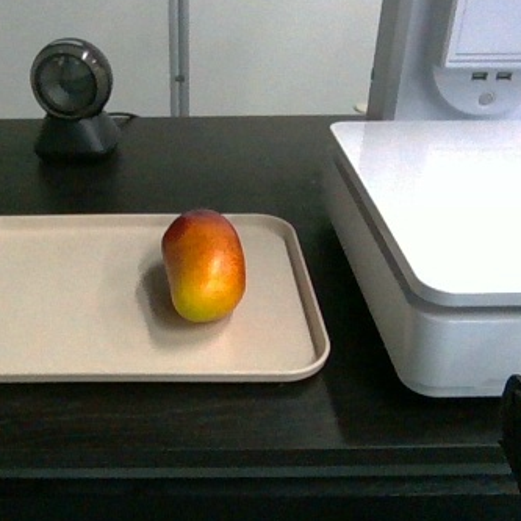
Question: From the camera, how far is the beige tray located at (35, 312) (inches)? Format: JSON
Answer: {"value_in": 18.9}

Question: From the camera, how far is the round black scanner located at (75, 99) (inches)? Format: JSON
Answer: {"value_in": 28.3}

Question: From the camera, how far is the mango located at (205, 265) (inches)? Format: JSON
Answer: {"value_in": 17.4}

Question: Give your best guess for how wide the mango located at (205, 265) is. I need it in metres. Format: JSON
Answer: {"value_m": 0.057}

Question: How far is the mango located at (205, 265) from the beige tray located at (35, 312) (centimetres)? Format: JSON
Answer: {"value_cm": 13.9}

